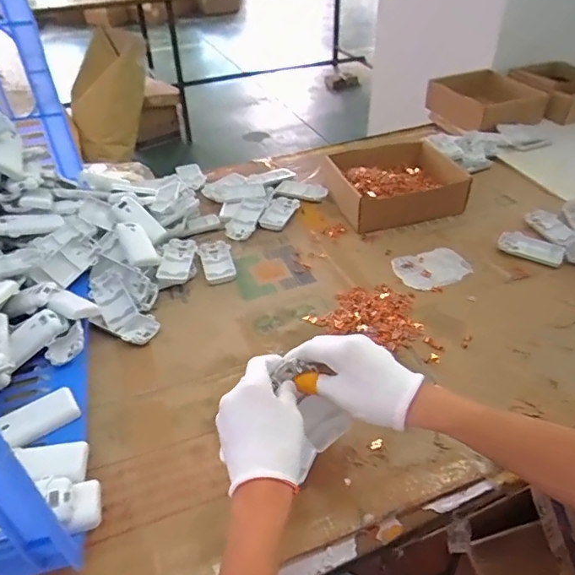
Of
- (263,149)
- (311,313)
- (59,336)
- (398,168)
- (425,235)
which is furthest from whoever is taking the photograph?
(263,149)

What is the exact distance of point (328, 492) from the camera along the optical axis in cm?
51.4

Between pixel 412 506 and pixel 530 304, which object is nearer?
pixel 412 506

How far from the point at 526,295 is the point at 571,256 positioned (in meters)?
0.115

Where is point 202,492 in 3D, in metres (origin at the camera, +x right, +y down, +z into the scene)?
(-0.089, 0.213, 0.503)

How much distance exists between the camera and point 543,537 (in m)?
0.801

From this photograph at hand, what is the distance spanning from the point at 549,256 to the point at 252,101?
2088mm

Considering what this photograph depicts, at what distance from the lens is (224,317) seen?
0.679 meters

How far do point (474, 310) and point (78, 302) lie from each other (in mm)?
526

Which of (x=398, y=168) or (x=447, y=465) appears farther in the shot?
(x=398, y=168)

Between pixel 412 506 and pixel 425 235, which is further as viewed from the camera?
pixel 425 235

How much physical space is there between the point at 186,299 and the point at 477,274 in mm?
426

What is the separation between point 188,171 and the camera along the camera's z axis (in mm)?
949

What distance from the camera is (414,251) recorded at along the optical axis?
77.5 cm

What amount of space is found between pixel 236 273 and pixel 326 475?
1.078ft

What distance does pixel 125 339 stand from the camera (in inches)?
24.88

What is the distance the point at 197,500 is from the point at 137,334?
23.7cm

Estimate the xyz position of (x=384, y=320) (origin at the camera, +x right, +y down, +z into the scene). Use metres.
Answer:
(0.130, 0.044, 0.651)

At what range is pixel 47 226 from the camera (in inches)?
27.75

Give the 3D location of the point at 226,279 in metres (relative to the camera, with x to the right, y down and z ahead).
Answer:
(-0.090, -0.013, 0.722)

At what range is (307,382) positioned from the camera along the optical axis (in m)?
0.471

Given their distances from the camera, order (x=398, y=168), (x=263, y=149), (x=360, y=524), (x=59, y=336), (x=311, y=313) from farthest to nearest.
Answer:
(x=263, y=149), (x=398, y=168), (x=311, y=313), (x=59, y=336), (x=360, y=524)

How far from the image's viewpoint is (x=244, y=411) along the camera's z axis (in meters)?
0.416
